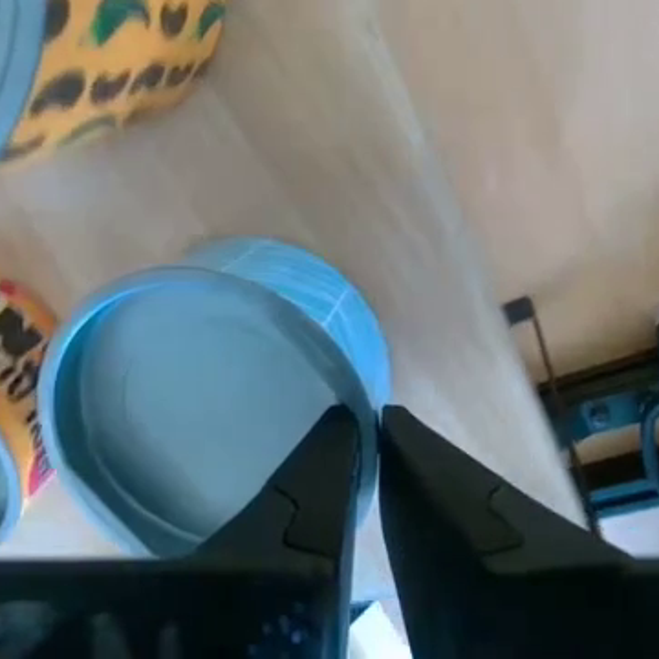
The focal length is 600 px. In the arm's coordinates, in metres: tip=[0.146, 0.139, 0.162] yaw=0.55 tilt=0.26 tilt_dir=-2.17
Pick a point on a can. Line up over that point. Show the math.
Can: pixel (215, 407)
Spot straight below the gripper: (398, 358)
Offset right in the picture ≈ -0.033 m
Offset up in the picture ≈ -0.002 m
Picture right, in the arm's axes = (cos(yaw), sin(yaw)) = (cos(0.55), sin(0.55)) = (0.853, 0.523)
Picture up, in the arm's axes = (-sin(yaw), cos(yaw)) = (-0.523, 0.853)
Move = offset right * picture right + offset up * picture up = -0.033 * (0.853, 0.523) + (-0.002) * (-0.523, 0.853) = (-0.027, -0.019) m
New position = tip + move = (0.146, 0.139) + (-0.027, -0.019) = (0.119, 0.120) m
Distance to move = sqrt((-0.027)^2 + (-0.019)^2) = 0.033 m
Lined up before the move (within 0.02 m)? 0.033 >= 0.02, so no
